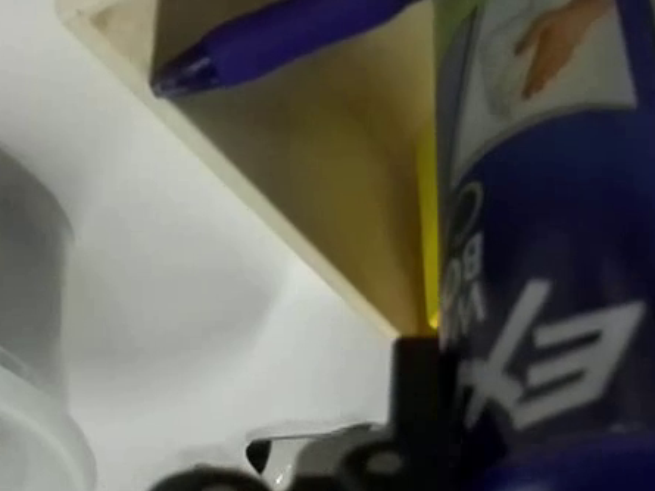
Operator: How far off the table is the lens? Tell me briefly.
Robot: The camera is at 0.205 m.
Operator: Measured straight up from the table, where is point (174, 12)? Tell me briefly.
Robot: It's 0.054 m up.
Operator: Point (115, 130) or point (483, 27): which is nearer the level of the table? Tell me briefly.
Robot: Point (115, 130) is lower.
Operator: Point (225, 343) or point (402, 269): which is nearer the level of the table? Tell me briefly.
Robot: It's point (225, 343).
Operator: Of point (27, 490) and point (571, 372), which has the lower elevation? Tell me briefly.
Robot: It's point (27, 490).
